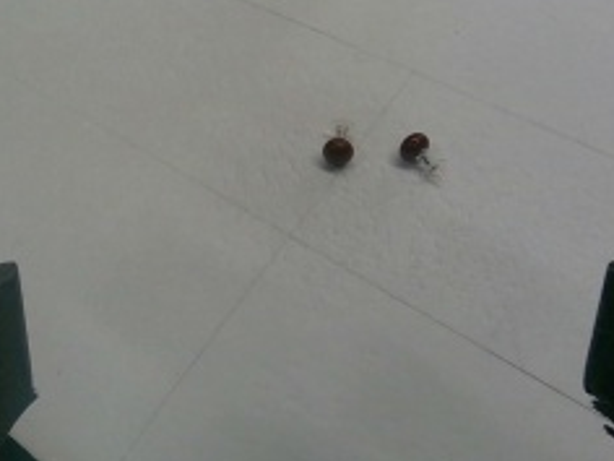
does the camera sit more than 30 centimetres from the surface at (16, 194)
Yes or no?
no
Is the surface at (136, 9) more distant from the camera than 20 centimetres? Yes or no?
yes
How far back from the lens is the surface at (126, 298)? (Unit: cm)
19.6
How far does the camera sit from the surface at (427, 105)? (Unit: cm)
23.5
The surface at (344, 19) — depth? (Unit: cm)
25.9
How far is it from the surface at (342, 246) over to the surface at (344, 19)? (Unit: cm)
11.4
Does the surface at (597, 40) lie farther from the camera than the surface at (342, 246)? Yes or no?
yes
